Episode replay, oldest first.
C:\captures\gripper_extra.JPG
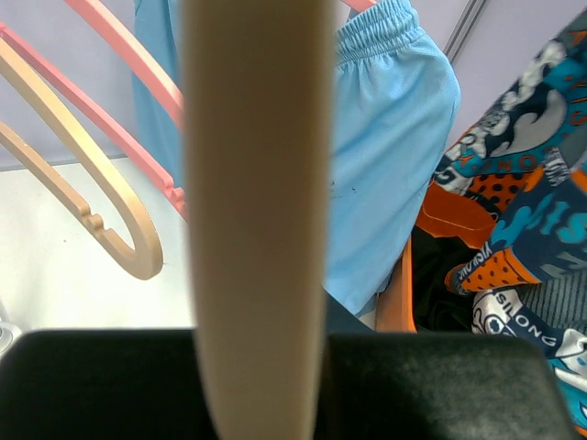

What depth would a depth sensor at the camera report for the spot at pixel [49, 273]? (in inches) 20.9
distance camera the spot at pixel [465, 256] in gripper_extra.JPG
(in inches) 19.4
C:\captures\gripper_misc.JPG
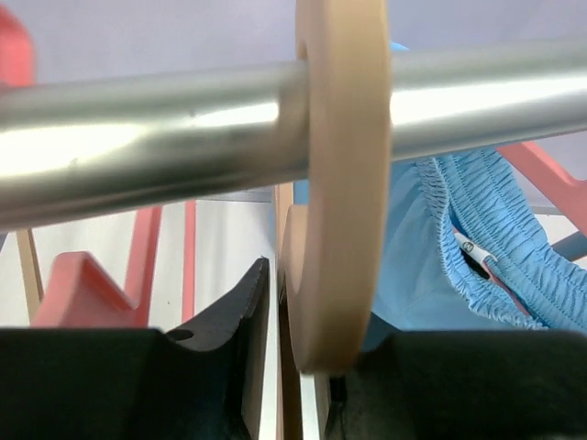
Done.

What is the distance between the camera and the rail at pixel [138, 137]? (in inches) 2.1
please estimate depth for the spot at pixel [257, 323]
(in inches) 3.3
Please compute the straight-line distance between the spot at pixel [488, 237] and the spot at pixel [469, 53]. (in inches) 9.0
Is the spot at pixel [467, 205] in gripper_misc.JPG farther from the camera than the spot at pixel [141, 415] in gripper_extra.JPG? yes
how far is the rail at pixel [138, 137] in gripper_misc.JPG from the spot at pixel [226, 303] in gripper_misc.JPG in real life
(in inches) 2.2
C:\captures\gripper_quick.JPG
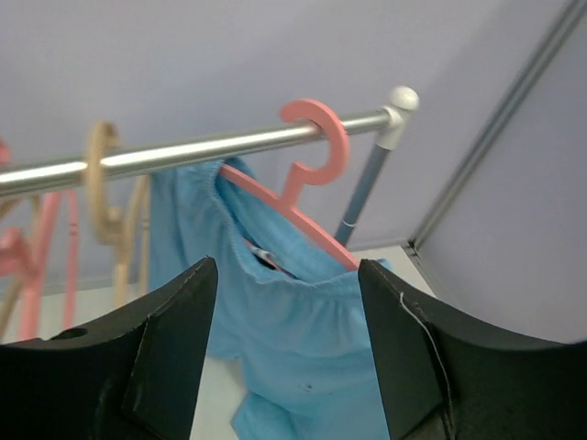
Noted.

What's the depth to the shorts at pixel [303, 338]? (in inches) 16.8
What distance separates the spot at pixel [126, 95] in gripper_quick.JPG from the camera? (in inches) 19.4
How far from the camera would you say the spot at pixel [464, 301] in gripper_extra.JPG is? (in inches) 18.0
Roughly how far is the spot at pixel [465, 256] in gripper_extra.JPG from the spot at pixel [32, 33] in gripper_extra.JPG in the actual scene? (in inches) 27.8
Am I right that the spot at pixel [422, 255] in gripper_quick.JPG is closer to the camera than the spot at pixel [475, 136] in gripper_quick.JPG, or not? no
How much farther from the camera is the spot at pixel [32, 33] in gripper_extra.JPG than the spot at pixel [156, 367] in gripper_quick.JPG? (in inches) 17.3
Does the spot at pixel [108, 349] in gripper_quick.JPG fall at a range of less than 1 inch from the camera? no
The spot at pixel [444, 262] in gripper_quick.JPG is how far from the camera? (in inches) 39.0
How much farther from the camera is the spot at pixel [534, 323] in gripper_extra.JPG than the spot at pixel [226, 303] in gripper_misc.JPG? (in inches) 11.9
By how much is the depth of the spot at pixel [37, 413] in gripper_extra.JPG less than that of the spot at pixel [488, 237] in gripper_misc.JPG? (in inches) 9.2
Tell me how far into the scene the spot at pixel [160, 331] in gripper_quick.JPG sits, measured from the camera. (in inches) 3.4
